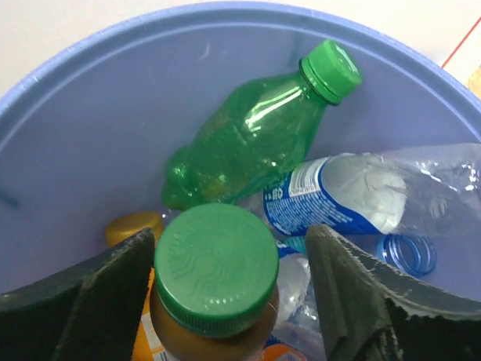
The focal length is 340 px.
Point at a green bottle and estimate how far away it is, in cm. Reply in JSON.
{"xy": [250, 145], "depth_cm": 18.9}
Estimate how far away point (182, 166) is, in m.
0.232
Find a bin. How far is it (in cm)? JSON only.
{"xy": [54, 168], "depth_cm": 16.7}
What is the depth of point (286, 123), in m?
0.182
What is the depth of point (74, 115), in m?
0.166
